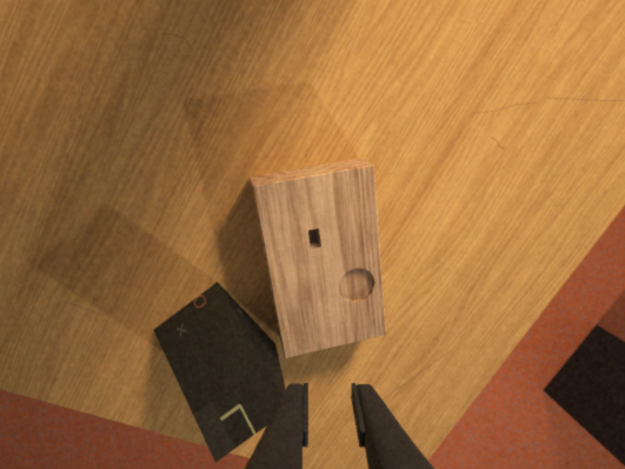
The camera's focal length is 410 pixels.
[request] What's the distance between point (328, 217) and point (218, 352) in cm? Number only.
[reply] 11.4
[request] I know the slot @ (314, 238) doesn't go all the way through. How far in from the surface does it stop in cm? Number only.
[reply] 1.0
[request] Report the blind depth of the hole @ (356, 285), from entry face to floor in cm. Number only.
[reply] 0.3
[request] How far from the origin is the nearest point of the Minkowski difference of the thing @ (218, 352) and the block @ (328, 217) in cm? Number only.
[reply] 0.6
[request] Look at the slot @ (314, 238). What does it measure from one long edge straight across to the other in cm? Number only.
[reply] 0.7
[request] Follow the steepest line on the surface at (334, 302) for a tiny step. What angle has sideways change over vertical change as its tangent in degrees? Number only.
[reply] 89
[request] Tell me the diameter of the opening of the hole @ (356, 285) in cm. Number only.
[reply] 2.5
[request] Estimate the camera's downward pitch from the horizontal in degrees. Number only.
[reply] 68
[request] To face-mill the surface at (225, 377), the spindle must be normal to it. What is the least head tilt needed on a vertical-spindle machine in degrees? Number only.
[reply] 46
